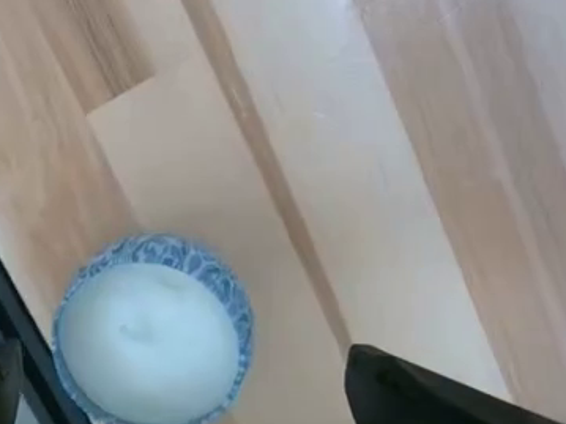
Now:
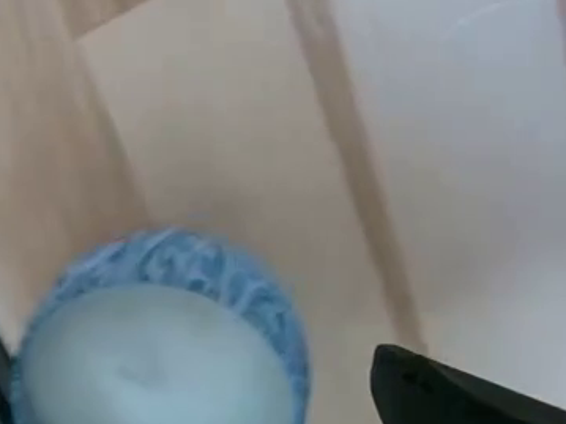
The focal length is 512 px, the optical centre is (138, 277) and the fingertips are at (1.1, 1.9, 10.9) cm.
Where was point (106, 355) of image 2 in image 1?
[113, 316]
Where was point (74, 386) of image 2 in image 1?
[93, 342]
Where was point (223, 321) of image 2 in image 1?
[185, 284]
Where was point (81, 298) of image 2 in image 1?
[96, 276]
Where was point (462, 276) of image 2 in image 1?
[359, 258]
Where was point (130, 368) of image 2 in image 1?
[129, 324]
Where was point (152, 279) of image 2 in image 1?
[140, 260]
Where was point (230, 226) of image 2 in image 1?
[195, 231]
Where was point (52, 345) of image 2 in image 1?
[77, 313]
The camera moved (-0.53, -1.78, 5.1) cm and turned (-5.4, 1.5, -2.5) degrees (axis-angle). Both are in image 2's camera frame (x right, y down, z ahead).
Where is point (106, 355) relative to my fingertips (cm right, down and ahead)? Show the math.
Same point in image 1: (113, 316)
Lens distortion: small
Without the rotation = (113, 316) rotated by (5.4, -1.5, 2.5) degrees = (99, 266)
Parallax in y = 266 - 355 = -89 px
Pixels from centre = 266 - 277 = -11 px
Depth = (focal length × move down - pixels from centre × move ahead) / parallax = (512 × (-1.78) - (-11) × 5.1) / (-89) = (-911.36 - (-56.1)) / (-89) = -855.26 / (-89) = 9.6 cm
Right of the camera = (x - centre x) × depth / focal length = (106 - 138) × 9.6 / 512 = -0.6 cm
Down from the camera = (y - centre y) × depth / focal length = (355 - 277) × 9.6 / 512 = 1.5 cm
Offset = (right, down, depth) - fingertips = (-0.6, 1.5, 9.6) - (1.1, 1.9, 10.9) = (-1.7, -0.4, -1.3) cm
Between the fingers? yes
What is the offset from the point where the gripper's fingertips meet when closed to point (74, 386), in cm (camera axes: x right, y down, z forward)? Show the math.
Same point in image 1: (93, 342)
Lens distortion: small
Without the rotation = (93, 342) rotated by (5.4, -1.5, 2.5) degrees = (78, 291)
Parallax in y = 291 - 386 = -95 px
Pixels from centre = 291 - 277 = 14 px
Depth = (focal length × move down - pixels from centre × move ahead) / parallax = (512 × (-1.78) - 14 × 5.1) / (-95) = (-911.36 - 71.4) / (-95) = -982.76 / (-95) = 10.3 cm
Right of the camera = (x - centre x) × depth / focal length = (74 - 138) × 10.3 / 512 = -1.3 cm
Down from the camera = (y - centre y) × depth / focal length = (386 - 277) × 10.3 / 512 = 2.2 cm
Offset = (right, down, depth) - fingertips = (-1.3, 2.2, 10.3) - (1.1, 1.9, 10.9) = (-2.4, 0.3, -0.6) cm
Between the fingers? maybe
